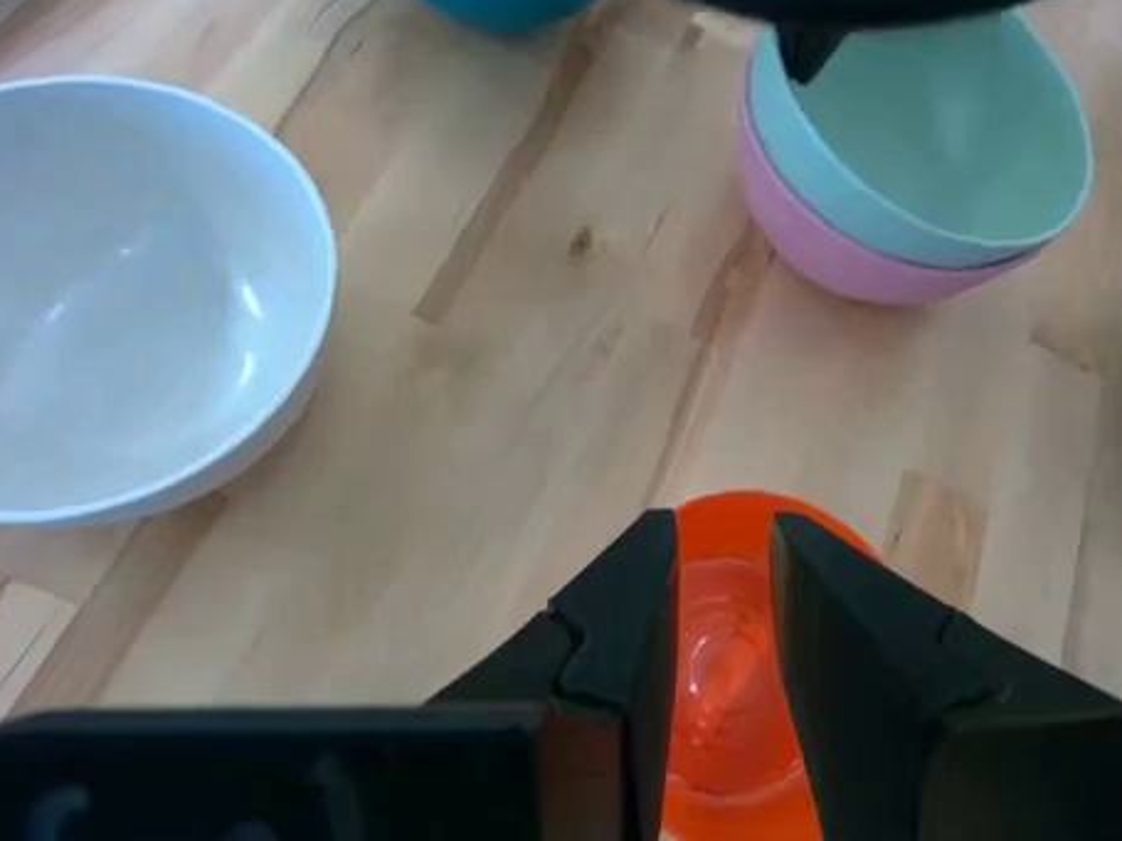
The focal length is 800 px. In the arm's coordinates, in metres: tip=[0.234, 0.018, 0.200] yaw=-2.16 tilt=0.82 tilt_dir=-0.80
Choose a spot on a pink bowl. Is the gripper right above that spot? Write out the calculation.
Pink bowl: pixel (869, 265)
Where the gripper would land: (561, 698)
Offset right in the image ≈ 0.108 m
Offset up in the image ≈ 0.159 m
Image right, in the arm's axes = (cos(yaw), sin(yaw)) = (cos(-2.16), sin(-2.16)) = (-0.556, -0.831)
Image up, in the arm's axes = (-sin(yaw), cos(yaw)) = (0.831, -0.556)
Move = offset right × image right + offset up × image up = 0.108 × (-0.556, -0.831) + 0.159 × (0.831, -0.556) = (0.072, -0.178) m
Target = tip + move = (0.234, 0.018) + (0.072, -0.178) = (0.306, -0.160) m
Distance to move = √(0.072² + (-0.178)²) = 0.192 m
Lined up (within 0.02 m)? 0.192 ≥ 0.02, so no
